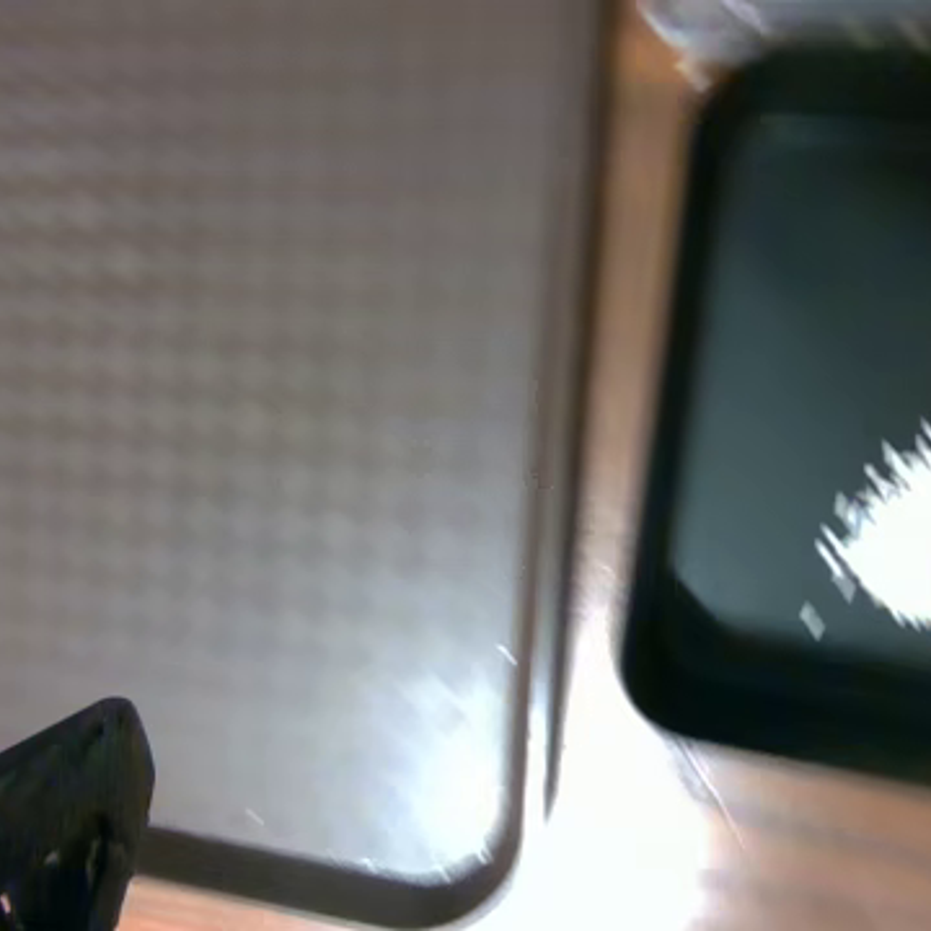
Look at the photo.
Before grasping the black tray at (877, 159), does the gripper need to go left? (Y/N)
N

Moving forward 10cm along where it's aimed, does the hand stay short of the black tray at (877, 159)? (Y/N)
Y

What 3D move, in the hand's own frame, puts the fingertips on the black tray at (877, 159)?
right by 9.5cm, then up by 5.1cm, then forward by 18.4cm

